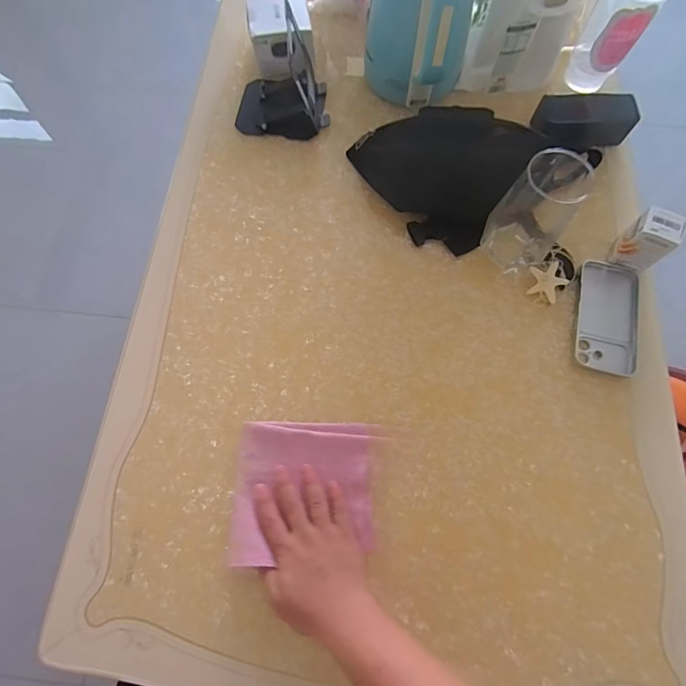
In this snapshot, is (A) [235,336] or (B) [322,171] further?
(B) [322,171]

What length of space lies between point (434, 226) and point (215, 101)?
45.1 cm

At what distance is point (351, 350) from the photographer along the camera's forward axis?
0.537 meters

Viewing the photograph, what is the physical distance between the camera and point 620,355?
533 millimetres

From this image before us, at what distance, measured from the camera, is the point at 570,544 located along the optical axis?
18.03 inches

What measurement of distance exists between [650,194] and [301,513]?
6.305 feet

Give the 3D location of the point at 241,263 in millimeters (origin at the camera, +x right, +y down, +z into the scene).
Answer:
(-144, -113, 587)

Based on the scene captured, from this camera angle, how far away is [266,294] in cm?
57.0

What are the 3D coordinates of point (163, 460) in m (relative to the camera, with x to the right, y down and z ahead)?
(-0.211, 0.137, 0.486)

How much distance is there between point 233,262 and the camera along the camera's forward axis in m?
0.588

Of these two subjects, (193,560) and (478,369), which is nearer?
(193,560)

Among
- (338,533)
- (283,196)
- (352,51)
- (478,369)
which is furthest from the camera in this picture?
(352,51)

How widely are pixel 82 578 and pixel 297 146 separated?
0.650 meters

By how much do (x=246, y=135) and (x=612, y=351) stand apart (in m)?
0.627

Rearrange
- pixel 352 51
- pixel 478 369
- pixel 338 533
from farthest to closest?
pixel 352 51 > pixel 478 369 > pixel 338 533

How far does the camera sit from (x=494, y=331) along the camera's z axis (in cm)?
55.1

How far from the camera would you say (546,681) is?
41.4cm

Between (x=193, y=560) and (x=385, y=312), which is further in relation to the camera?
(x=385, y=312)

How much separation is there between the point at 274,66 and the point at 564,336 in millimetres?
635

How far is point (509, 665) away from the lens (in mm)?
418

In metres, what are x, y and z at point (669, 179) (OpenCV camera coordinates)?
(1.239, -0.623, 1.620)

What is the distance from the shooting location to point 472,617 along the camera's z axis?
1.420ft

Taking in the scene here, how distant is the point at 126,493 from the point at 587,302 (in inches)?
24.47
